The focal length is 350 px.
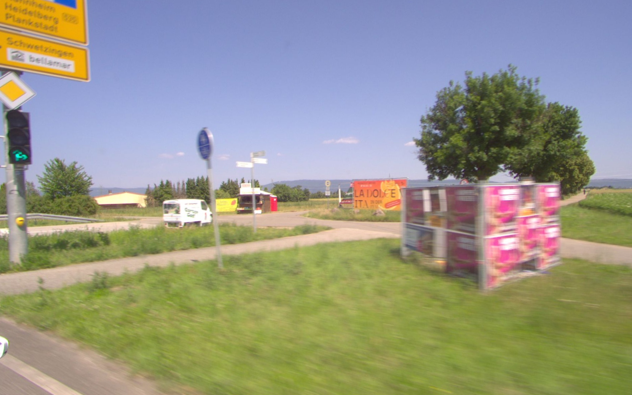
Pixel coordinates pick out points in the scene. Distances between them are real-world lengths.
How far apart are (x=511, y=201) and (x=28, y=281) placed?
9.13m

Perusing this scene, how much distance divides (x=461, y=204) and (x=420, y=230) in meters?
1.86

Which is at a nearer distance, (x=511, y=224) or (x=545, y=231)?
(x=511, y=224)

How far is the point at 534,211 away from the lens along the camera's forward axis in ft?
23.1

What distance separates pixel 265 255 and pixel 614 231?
554 inches

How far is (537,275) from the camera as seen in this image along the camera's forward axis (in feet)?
21.4

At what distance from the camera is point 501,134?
1066 inches

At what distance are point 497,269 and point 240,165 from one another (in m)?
10.5

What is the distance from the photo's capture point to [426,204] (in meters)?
8.89

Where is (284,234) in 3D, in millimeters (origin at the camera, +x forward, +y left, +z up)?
(14324, 1271, -1452)

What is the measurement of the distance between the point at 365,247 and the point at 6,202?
38.3m

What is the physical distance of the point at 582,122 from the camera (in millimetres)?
41858

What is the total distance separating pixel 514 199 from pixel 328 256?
4067 millimetres

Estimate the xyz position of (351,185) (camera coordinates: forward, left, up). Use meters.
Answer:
(34.28, -3.44, 1.09)

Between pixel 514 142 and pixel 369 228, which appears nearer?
pixel 369 228

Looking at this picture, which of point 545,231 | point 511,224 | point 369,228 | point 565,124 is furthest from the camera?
point 565,124

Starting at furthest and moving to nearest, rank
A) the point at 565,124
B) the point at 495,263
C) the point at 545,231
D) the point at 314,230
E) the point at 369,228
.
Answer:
the point at 565,124 → the point at 369,228 → the point at 314,230 → the point at 545,231 → the point at 495,263

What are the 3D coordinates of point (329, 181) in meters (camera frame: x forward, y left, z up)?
(35.06, -1.36, 1.54)

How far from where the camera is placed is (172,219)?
16.9 metres

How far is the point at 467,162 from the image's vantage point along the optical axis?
28.6 m

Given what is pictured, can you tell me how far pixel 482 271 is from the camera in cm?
665

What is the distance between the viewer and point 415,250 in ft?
28.0

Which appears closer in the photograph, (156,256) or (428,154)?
(156,256)
